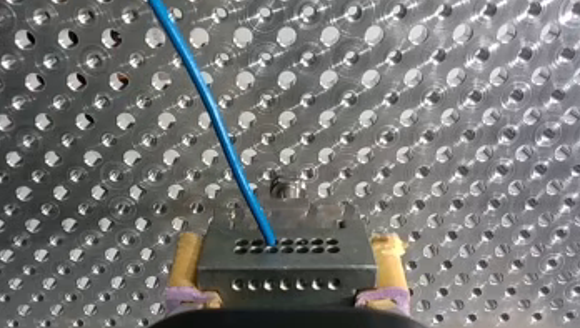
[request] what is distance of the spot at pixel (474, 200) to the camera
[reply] 28.9 cm
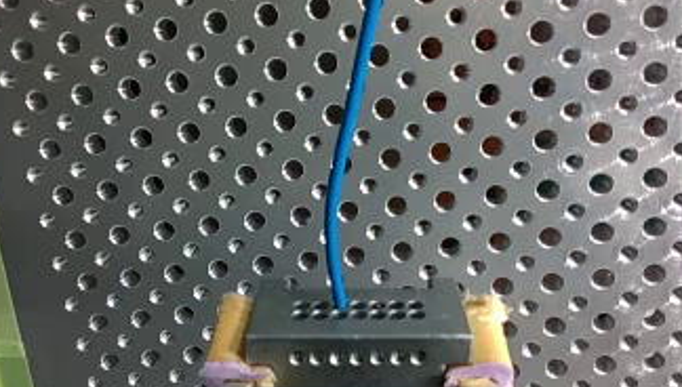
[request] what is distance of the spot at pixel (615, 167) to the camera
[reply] 23.6 cm
